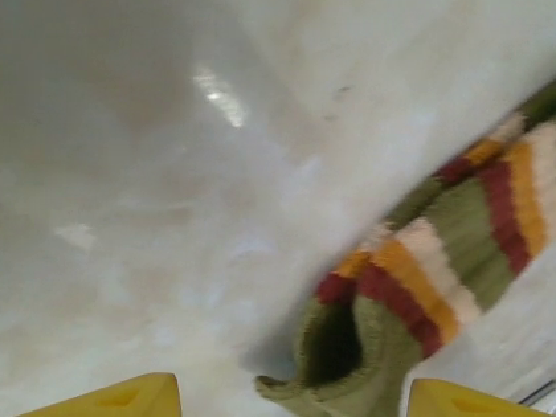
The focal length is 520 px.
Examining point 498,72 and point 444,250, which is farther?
point 444,250

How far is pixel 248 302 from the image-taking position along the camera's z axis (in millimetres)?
138

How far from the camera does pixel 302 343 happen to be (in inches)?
5.83

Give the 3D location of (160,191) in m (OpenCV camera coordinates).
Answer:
(-0.023, -0.003, 0.102)

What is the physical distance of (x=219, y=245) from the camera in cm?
12.0

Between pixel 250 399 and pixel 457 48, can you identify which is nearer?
pixel 457 48

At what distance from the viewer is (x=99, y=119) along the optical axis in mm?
86

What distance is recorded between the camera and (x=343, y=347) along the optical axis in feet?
0.52

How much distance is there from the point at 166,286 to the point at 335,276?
51 millimetres

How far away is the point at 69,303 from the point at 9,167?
0.116 feet

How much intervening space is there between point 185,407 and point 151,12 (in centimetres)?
11.7

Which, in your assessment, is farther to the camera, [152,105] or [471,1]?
[471,1]

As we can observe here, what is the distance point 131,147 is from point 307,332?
0.08 meters

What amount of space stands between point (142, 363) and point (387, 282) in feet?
0.23

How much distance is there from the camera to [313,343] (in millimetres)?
151

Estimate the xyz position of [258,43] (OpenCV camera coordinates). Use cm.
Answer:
(-0.3, -2.9, 9.2)

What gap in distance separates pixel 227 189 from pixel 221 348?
0.184 ft

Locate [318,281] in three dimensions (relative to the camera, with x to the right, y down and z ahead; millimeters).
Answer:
(12, 21, 150)

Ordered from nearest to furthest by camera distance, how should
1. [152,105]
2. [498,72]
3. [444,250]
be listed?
1. [152,105]
2. [498,72]
3. [444,250]

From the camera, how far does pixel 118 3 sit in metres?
0.08

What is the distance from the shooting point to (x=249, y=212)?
11.8cm

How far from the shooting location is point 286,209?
4.87 inches

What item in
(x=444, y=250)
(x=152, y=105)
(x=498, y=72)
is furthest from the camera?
(x=444, y=250)
